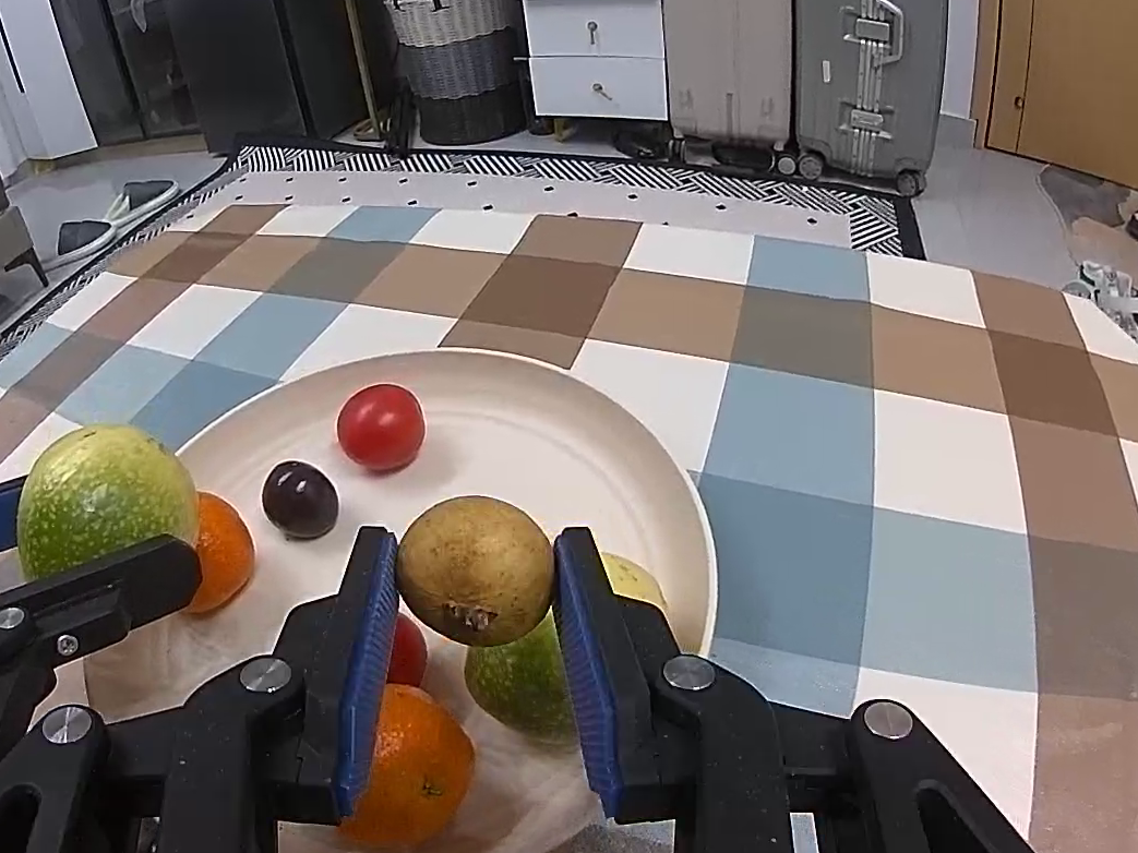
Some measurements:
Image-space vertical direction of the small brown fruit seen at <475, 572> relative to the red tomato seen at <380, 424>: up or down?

Down.

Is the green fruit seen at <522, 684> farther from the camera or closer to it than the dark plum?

Closer.

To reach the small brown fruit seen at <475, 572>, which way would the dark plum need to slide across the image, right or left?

Right.

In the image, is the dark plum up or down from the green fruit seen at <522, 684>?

Up.

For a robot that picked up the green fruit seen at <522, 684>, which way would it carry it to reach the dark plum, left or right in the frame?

Left.

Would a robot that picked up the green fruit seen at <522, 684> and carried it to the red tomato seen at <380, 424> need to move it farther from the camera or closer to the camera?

Farther.

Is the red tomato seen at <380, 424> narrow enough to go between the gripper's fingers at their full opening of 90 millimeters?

Yes.

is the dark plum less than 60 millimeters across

Yes.

